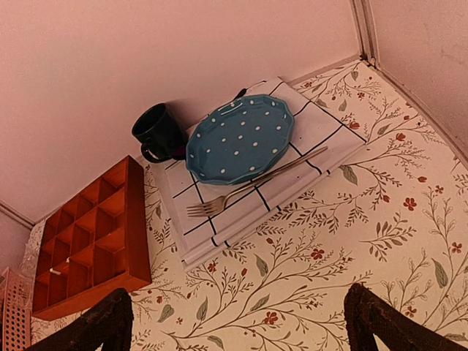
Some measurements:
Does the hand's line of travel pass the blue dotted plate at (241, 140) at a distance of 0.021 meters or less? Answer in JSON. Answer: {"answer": false}
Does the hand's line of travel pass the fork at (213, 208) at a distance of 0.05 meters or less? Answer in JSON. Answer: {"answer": false}
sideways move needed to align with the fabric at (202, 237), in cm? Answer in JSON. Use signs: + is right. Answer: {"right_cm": -4.7}
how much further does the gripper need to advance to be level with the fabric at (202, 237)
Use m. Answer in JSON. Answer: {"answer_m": 0.213}
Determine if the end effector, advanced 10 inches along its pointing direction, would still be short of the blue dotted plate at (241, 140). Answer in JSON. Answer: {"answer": true}
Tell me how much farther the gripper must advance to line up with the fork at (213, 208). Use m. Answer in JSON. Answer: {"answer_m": 0.251}
